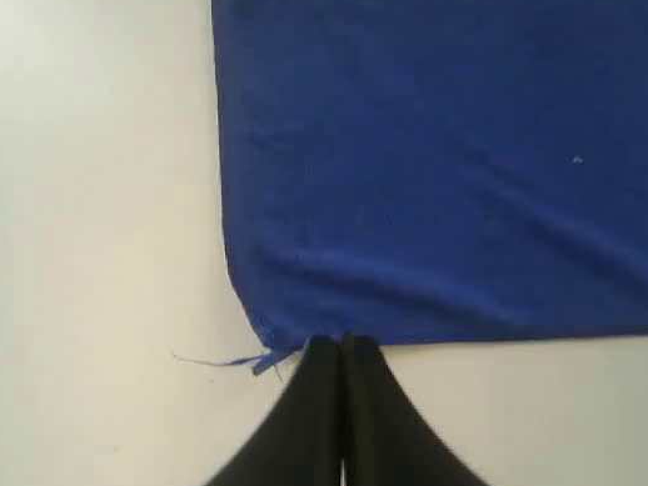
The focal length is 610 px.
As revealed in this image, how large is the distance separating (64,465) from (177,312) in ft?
0.298

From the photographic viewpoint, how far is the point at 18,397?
0.326 meters

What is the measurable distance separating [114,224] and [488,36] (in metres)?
0.246

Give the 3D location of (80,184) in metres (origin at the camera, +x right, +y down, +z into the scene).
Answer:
(-0.138, -0.034, 0.353)

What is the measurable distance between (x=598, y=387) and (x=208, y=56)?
29.0 cm

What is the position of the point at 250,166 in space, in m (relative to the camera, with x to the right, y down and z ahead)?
(-0.042, -0.044, 0.354)

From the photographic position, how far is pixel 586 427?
323 millimetres

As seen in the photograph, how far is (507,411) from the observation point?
12.79 inches

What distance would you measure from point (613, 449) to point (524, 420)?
0.152 ft

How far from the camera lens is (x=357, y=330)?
0.334m

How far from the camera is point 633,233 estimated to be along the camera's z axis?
34.3 centimetres

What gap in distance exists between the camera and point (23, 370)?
32.9 centimetres

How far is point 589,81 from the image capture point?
0.361 metres

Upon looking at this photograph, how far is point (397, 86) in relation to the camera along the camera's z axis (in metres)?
0.362

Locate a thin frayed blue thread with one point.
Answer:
[240, 361]
